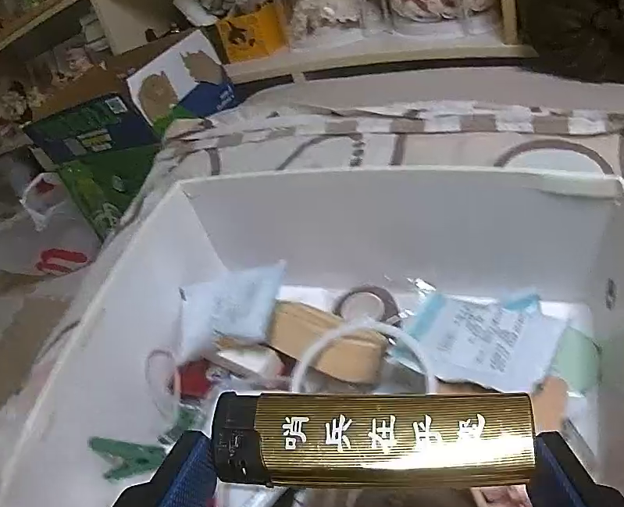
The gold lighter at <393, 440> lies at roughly 10.3 cm from the camera.
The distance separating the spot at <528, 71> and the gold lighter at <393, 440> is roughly 61.1 cm.
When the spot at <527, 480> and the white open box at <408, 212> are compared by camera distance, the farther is the white open box at <408, 212>.
